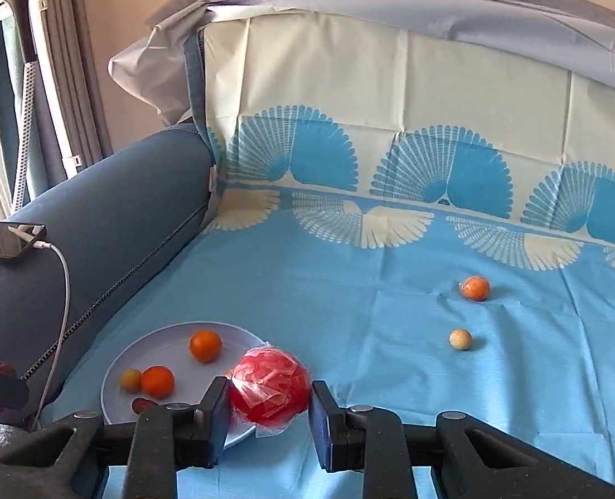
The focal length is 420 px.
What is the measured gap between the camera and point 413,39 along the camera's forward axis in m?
0.69

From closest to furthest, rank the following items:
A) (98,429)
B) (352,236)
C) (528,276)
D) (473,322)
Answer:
(98,429) < (473,322) < (528,276) < (352,236)

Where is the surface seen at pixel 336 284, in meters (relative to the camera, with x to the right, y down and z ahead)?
(0.043, 0.051, 0.622)

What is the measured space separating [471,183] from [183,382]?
61.3 centimetres

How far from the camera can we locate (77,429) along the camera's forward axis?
0.08m

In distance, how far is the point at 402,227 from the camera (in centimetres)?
75.0

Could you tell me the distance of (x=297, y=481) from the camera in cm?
34.3

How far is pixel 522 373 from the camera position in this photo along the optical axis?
44.5 centimetres

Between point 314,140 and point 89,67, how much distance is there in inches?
29.91

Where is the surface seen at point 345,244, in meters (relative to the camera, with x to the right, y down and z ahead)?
(0.065, -0.010, 0.718)

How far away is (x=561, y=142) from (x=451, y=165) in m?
0.23

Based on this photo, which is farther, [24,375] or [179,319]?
[179,319]

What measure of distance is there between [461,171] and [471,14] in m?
0.30

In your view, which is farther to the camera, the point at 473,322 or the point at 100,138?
the point at 100,138

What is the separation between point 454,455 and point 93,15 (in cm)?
131.7

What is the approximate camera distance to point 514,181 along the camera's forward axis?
723 mm

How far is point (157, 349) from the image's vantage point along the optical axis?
0.48 meters

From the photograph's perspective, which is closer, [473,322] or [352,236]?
[473,322]

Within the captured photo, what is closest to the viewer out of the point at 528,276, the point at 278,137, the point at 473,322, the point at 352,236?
the point at 473,322

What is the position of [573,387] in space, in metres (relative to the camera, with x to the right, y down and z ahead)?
(0.332, 0.158, 0.418)

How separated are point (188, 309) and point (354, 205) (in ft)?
1.30

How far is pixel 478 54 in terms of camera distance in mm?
666

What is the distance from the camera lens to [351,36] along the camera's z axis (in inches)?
28.10
